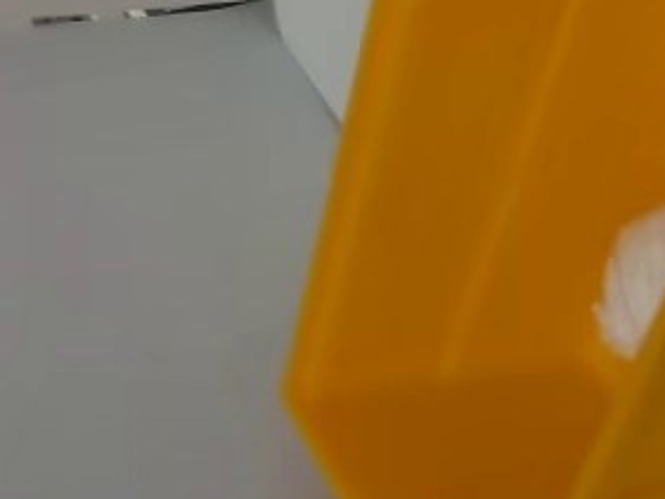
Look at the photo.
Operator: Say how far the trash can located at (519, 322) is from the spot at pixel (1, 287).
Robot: 20.8 cm
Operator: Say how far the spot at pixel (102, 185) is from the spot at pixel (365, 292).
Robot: 20.3 cm
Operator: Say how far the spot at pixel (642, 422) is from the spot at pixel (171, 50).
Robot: 43.4 cm
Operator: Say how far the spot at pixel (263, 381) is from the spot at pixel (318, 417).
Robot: 7.9 cm
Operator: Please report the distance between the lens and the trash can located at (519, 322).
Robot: 51.0 cm
